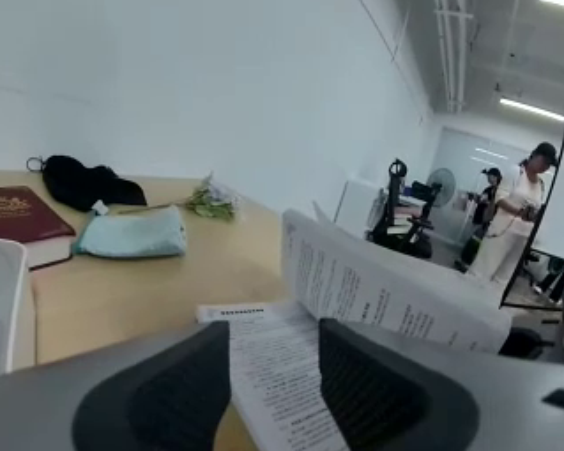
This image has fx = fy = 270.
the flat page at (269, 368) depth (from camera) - 0.27 metres
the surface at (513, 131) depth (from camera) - 3.95 metres
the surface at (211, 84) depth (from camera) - 0.93 metres
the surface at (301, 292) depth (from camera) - 0.36 metres
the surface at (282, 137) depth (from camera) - 1.43 metres
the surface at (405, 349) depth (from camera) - 0.08 metres
